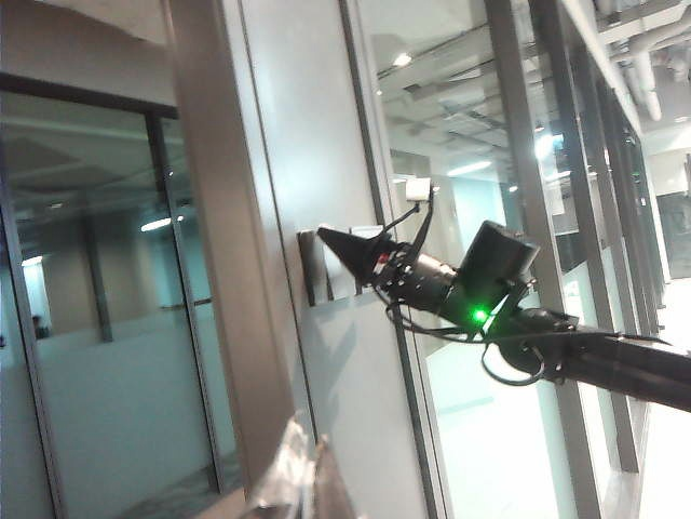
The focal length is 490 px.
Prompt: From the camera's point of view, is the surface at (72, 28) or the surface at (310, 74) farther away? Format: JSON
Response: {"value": "surface at (72, 28)"}

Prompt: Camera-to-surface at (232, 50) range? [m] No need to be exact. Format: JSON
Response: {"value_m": 0.5}

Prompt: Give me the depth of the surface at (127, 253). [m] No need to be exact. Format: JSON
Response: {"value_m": 3.0}

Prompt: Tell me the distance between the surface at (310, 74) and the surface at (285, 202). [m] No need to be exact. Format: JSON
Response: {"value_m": 0.2}

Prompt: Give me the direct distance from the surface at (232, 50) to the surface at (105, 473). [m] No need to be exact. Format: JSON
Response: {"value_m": 2.9}

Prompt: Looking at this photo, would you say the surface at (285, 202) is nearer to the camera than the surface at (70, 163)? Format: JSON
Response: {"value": true}

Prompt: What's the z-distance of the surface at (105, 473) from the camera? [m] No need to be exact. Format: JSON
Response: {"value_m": 2.7}

